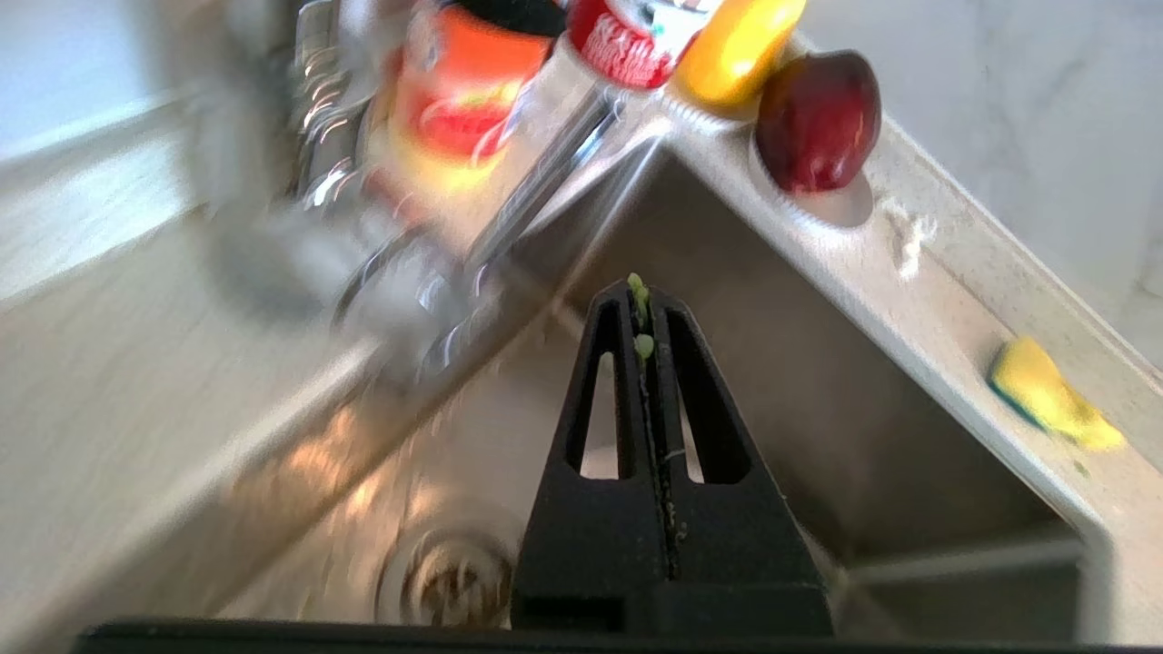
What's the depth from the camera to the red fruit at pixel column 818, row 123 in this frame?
Looks like 15.2 in.

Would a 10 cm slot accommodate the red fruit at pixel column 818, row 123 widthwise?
yes

